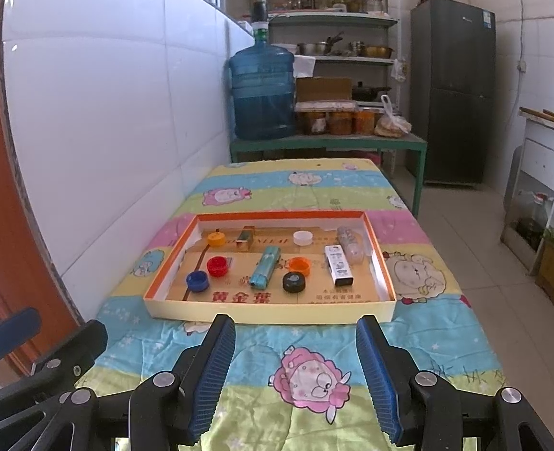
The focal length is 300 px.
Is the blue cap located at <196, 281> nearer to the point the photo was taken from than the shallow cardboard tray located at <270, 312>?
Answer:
no
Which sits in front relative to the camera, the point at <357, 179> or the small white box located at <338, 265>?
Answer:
The small white box located at <338, 265> is closer to the camera.
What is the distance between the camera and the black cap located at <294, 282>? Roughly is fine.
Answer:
Its depth is about 15in.
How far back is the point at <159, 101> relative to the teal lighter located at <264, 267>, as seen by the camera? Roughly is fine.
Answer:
Estimated 7in.
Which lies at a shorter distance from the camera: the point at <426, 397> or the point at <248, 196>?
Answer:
The point at <426, 397> is nearer the lens.
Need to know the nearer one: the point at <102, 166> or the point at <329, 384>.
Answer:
The point at <329, 384> is closer.
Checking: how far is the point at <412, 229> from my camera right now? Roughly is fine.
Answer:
It's 20in away.
